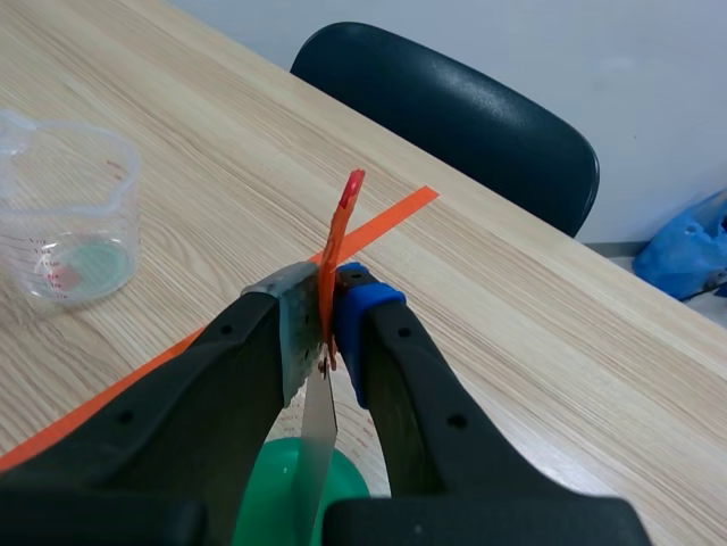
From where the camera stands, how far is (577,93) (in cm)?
111.9

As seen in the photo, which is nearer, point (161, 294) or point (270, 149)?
point (161, 294)

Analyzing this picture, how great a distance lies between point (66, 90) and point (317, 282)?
499 mm

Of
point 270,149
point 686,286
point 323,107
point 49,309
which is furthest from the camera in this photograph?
point 686,286

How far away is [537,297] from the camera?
1.312 feet

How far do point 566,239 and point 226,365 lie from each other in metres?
0.465

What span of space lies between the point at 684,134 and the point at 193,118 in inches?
56.48

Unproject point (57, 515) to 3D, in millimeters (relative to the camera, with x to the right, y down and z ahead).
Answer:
(-30, 24, 43)

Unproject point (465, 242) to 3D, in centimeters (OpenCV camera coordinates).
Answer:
(9.2, -2.7, 43.2)

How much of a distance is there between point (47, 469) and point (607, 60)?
4.267 feet

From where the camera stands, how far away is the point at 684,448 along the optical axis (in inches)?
12.61

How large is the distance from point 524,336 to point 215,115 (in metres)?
0.395

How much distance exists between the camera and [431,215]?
1.476ft

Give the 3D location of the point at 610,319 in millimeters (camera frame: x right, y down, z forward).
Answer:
(219, 44, 402)

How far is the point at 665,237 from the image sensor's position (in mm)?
1638

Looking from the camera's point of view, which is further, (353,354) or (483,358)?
(483,358)

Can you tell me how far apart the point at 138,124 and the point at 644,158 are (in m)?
1.425

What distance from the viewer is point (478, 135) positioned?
0.547 meters

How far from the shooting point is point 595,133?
1235 mm

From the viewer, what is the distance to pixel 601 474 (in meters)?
0.290

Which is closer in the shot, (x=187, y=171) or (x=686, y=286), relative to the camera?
(x=187, y=171)

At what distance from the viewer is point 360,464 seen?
26.0cm

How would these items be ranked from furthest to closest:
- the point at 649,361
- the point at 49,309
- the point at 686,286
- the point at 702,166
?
the point at 686,286, the point at 702,166, the point at 649,361, the point at 49,309
